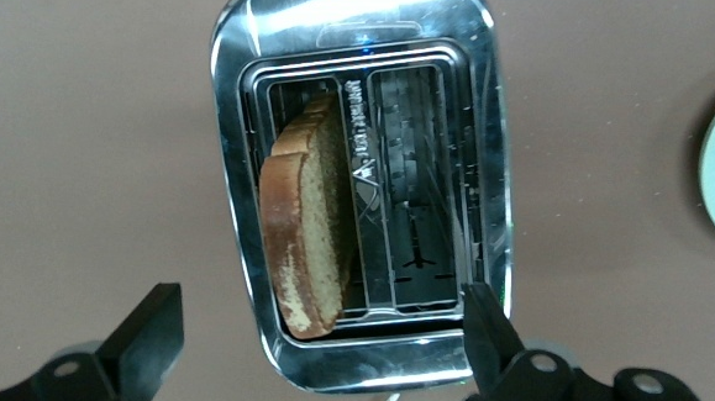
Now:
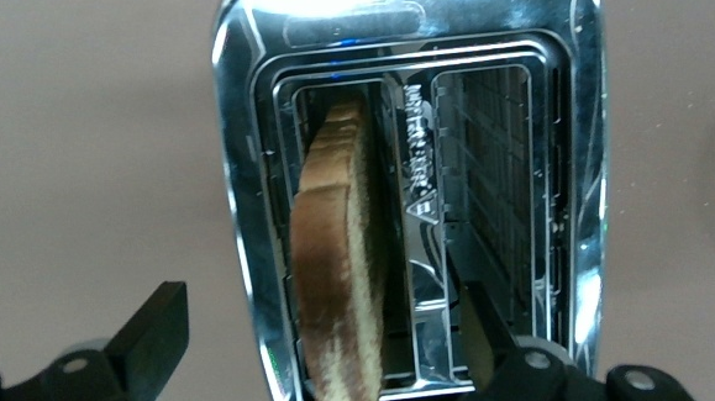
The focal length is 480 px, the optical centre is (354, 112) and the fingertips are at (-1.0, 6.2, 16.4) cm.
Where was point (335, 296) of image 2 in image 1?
[288, 225]
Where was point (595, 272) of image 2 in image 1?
[501, 225]
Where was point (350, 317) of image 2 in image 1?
[299, 241]
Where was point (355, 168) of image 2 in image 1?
[318, 145]
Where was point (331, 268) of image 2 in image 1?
[286, 206]
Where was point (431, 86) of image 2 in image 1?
[367, 81]
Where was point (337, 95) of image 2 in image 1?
[313, 94]
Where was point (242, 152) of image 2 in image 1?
[231, 131]
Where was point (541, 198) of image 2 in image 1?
[456, 166]
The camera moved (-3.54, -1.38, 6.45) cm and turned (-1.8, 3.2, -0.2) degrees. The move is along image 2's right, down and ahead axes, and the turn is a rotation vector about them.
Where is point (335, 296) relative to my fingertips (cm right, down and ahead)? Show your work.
In image 1: (288, 225)
Lens distortion: small
With the camera's turn undone = (288, 225) rotated by (1.8, -3.2, 0.2) degrees = (261, 210)
Shift in y = 210 - 296 = -86 px
Pixels from centre = 210 - 112 = 98 px
Depth = (focal length * move down - pixels from centre * move ahead) / shift = (480 * (-1.38) - 98 * 6.45) / (-86) = (-662.4 - 632.1) / (-86) = -1294.5 / (-86) = 15.1 cm
Right of the camera = (x - centre x) * depth / focal length = (335 - 354) * 15.1 / 480 = -0.6 cm
Down from the camera = (y - centre y) * depth / focal length = (296 - 112) * 15.1 / 480 = 5.8 cm
From the fingertips = (right, down, depth) - fingertips = (-0.6, 5.8, 15.1) - (-1.0, 6.2, 16.4) = (0.4, -0.4, -1.3) cm
Is that point where the fingertips would close? yes
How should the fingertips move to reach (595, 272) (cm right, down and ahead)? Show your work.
In image 1: (501, 225)
Lens distortion: small
With the camera's turn undone = (501, 225) rotated by (1.8, -3.2, 0.2) degrees = (471, 208)
Shift in x = 471 - 595 = -124 px
Pixels from centre = 471 - 354 = 117 px
Depth = (focal length * move right - pixels from centre * move ahead) / shift = (480 * (-3.54) - 117 * 6.45) / (-124) = (-1699.2 - 754.65) / (-124) = -2453.85 / (-124) = 19.8 cm
Right of the camera = (x - centre x) * depth / focal length = (595 - 354) * 19.8 / 480 = 9.9 cm
Down from the camera = (y - centre y) * depth / focal length = (272 - 112) * 19.8 / 480 = 6.6 cm
From the fingertips = (right, down, depth) - fingertips = (9.9, 6.6, 19.8) - (-1.0, 6.2, 16.4) = (10.9, 0.4, 3.4) cm
Is that point where the fingertips would close? no
